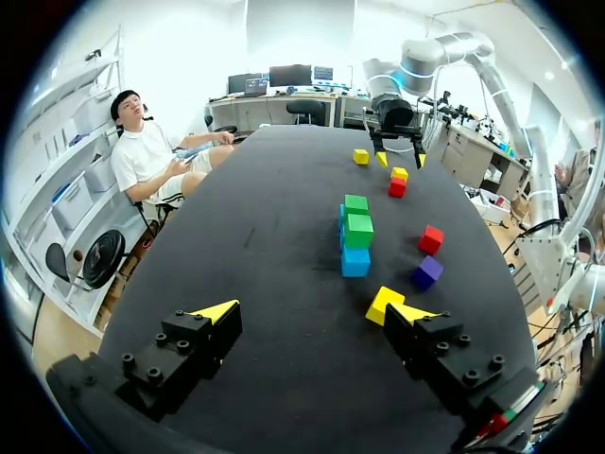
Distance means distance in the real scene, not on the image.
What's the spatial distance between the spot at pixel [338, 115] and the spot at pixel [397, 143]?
~2.078 m

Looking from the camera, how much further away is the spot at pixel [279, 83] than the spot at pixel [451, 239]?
Just about 1.997 m.

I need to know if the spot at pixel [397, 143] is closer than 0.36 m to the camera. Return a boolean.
false

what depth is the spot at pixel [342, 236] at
0.273 m, roughly.

